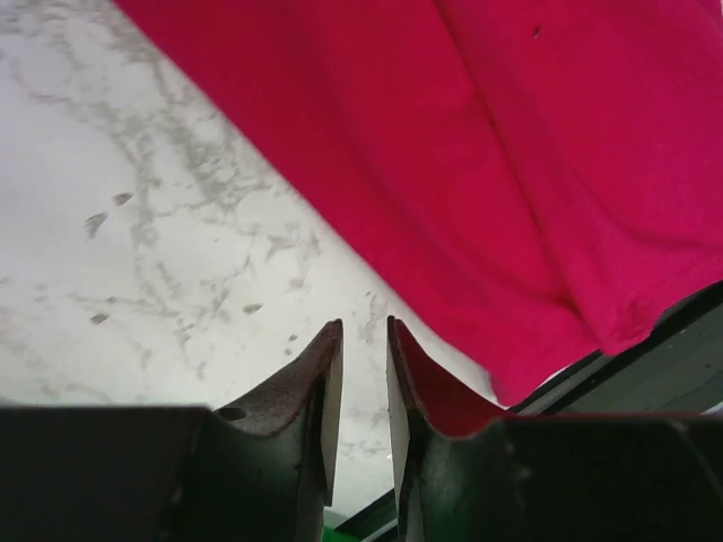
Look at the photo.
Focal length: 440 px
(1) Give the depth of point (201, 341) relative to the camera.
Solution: Approximately 10.6 in.
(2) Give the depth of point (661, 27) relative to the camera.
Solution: Approximately 7.5 in.
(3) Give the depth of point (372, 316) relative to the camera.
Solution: Approximately 10.9 in.
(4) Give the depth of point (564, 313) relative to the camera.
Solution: Approximately 11.3 in.
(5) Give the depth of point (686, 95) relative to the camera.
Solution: Approximately 8.3 in.
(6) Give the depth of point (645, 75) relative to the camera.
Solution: Approximately 7.9 in.
